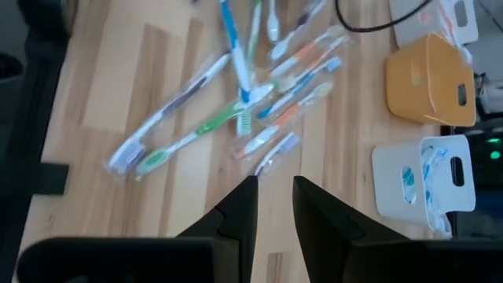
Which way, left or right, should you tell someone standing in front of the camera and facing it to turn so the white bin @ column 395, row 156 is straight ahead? left
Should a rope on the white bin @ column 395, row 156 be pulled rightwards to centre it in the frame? no
